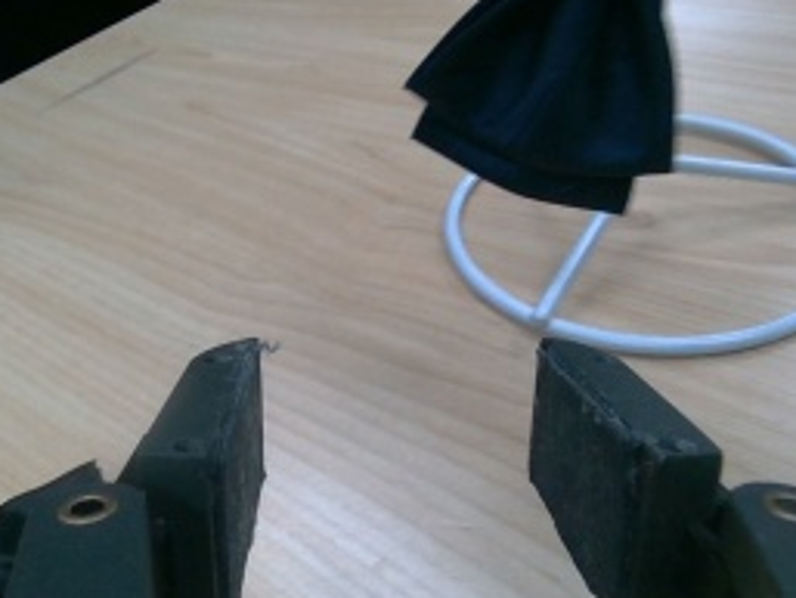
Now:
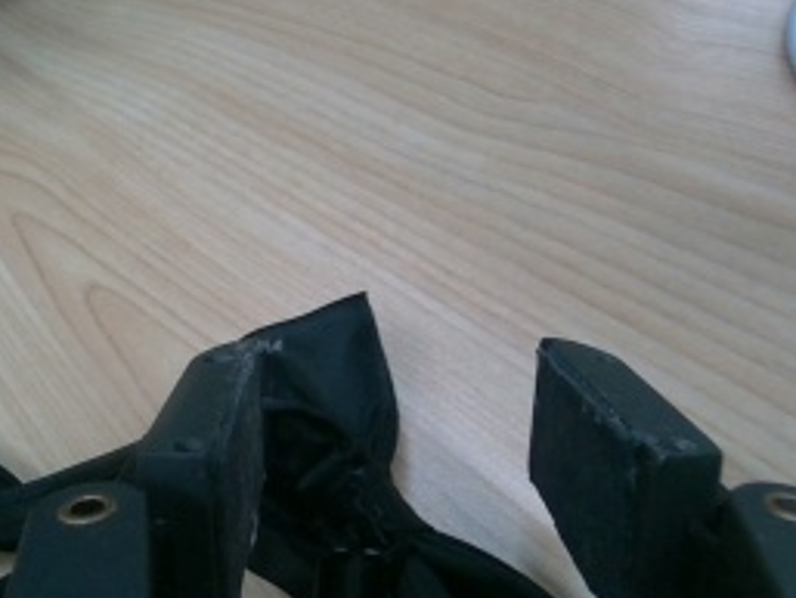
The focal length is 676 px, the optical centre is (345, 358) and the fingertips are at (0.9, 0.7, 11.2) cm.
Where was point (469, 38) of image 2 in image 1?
[224, 229]
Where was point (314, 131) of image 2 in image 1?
[95, 317]
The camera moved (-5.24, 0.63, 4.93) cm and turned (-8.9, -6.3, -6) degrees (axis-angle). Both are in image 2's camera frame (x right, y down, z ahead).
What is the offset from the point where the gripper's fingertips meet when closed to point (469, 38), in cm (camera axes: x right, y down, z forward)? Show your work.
Same point in image 1: (224, 229)
Lens distortion: small
Corrected for the turn = (224, 229) rotated by (8.9, 6.3, 6) degrees = (316, 110)
Parallax in x = 316 - 469 = -153 px
Pixels from centre = 316 - 345 = -29 px
Depth = (focal length · move right - pixels from centre · move ahead) / parallax = (676 · (-5.24) - (-29) · 4.93) / (-153) = (-3542.24 - (-142.97)) / (-153) = -3399.27 / (-153) = 22.2 cm
Right of the camera = (x - centre x) · depth / focal length = (469 - 345) · 22.2 / 676 = 4.1 cm
Down from the camera = (y - centre y) · depth / focal length = (38 - 358) · 22.2 / 676 = -10.5 cm
From the fingertips = (right, down, depth) - fingertips = (4.1, -10.5, 22.2) - (0.9, 0.7, 11.2) = (3.2, -11.2, 11.0) cm
If I closed now, would that point be between the fingertips? no
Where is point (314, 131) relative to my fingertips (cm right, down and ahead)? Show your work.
Same point in image 1: (95, 317)
Lens distortion: small
Corrected for the turn = (95, 317) rotated by (8.9, 6.3, 6) degrees = (183, 191)
Parallax in x = 183 - 314 = -131 px
Pixels from centre = 183 - 345 = -162 px
Depth = (focal length · move right - pixels from centre · move ahead) / parallax = (676 · (-5.24) - (-162) · 4.93) / (-131) = (-3542.24 - (-798.66)) / (-131) = -2743.58 / (-131) = 20.9 cm
Right of the camera = (x - centre x) · depth / focal length = (314 - 345) · 20.9 / 676 = -1.0 cm
Down from the camera = (y - centre y) · depth / focal length = (131 - 358) · 20.9 / 676 = -7.0 cm
From the fingertips = (right, down, depth) - fingertips = (-1.0, -7.0, 20.9) - (0.9, 0.7, 11.2) = (-1.9, -7.7, 9.7) cm
If I closed now, would that point be between the fingertips? no
